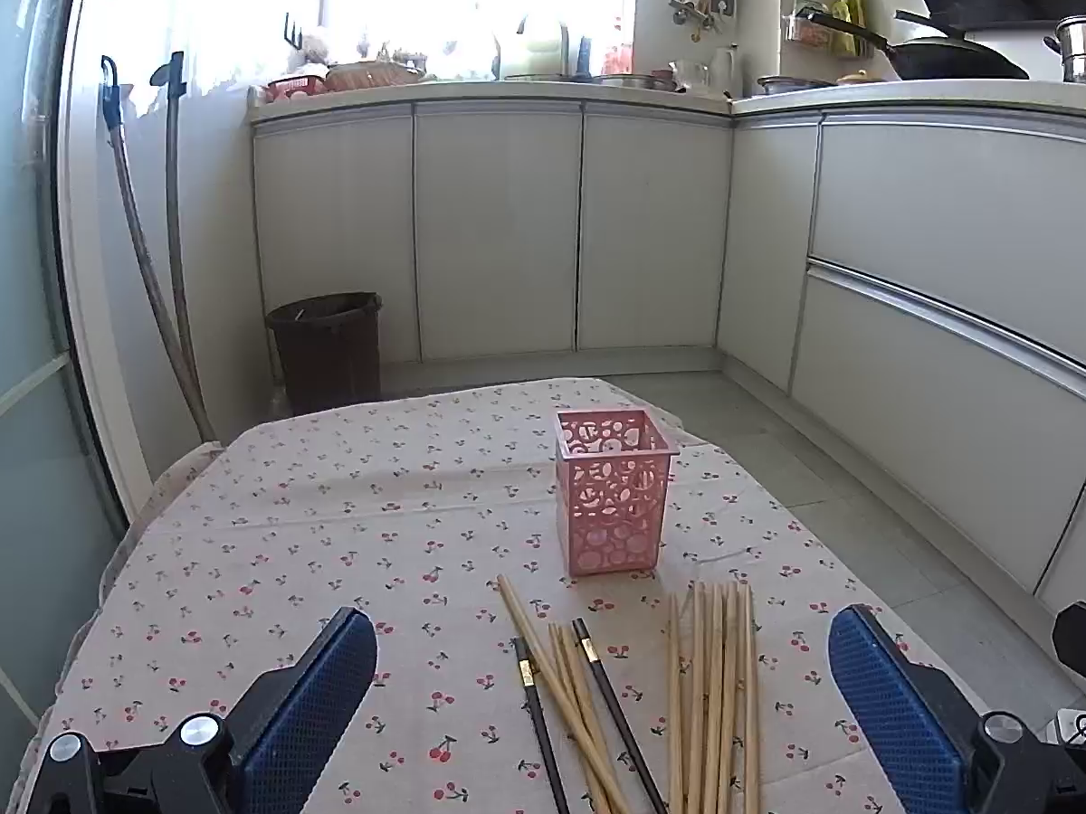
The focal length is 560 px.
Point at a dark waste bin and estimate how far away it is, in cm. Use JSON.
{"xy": [327, 346], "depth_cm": 99.8}
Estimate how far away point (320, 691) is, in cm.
8.2
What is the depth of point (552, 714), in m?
0.299
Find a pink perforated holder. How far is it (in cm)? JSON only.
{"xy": [614, 503], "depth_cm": 38.3}
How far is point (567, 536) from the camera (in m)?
0.394
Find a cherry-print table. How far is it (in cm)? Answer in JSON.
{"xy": [290, 537], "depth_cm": 42.5}
